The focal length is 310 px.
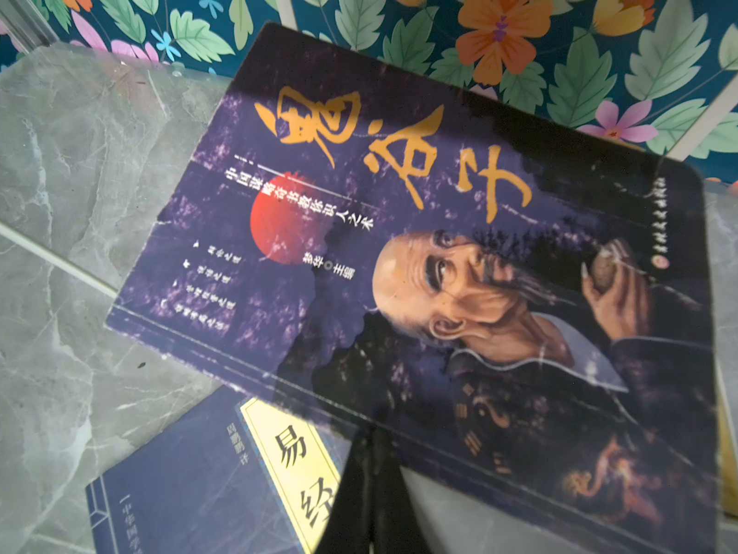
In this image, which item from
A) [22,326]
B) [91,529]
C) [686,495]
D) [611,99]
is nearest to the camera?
[686,495]

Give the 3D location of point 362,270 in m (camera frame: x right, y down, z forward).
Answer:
(-0.002, -0.002, 0.120)

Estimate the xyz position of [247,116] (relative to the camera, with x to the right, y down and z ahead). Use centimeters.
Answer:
(-5.5, -6.9, 14.0)

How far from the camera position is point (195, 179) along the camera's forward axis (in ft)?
0.437

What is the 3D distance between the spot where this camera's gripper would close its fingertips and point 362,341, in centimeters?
3.0

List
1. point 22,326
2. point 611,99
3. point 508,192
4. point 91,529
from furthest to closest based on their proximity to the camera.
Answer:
point 611,99 > point 22,326 > point 91,529 > point 508,192

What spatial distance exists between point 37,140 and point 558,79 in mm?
500

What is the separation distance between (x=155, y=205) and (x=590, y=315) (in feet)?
1.028

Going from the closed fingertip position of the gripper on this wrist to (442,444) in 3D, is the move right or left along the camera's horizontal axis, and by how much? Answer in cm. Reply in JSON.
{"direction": "right", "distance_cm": 2.4}

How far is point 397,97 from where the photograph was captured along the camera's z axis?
143 millimetres

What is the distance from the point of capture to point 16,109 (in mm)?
332

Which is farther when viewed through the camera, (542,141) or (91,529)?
(91,529)

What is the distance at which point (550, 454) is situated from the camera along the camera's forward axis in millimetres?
98

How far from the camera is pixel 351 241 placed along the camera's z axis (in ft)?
0.408

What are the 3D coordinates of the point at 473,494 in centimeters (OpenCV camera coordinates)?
(3.1, 6.1, 9.6)

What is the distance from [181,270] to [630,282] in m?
0.171

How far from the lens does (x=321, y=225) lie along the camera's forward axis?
127mm

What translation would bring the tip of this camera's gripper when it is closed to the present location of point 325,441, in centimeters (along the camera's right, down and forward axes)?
(-2.2, 3.4, 7.2)

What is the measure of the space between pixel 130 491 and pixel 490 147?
241 mm

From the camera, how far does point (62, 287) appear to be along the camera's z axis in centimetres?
23.3

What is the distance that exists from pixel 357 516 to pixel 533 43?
0.324 meters

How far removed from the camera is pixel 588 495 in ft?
0.308

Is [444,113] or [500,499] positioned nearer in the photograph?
[500,499]

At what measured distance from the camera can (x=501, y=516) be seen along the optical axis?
0.546ft

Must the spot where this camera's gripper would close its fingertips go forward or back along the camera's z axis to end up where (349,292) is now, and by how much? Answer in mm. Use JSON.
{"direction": "forward", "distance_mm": 22}

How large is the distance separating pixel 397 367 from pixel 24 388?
0.251 metres

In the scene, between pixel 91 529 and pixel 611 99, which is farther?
pixel 611 99
